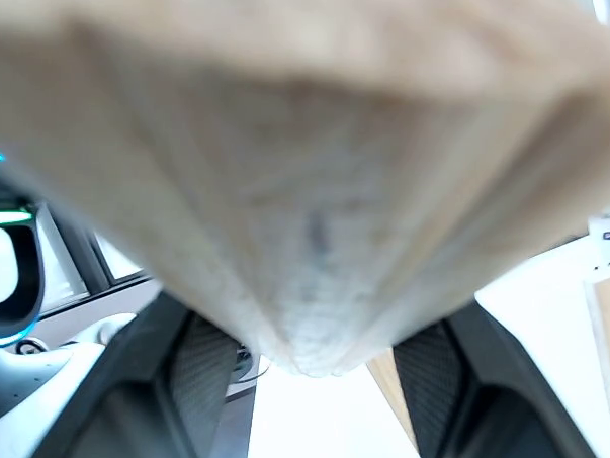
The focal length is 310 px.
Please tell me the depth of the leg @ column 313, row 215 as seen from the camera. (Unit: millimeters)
Roughly 47 millimeters.
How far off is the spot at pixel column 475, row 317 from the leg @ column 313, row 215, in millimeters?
Roughly 41 millimeters in a straight line.
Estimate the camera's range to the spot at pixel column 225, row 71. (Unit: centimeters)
Estimated at 3.8 centimeters.
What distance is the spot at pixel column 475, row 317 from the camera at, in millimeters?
Around 61 millimeters.
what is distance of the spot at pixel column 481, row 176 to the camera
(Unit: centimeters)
4.4 centimeters, roughly.
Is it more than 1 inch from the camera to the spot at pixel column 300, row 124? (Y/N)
Y
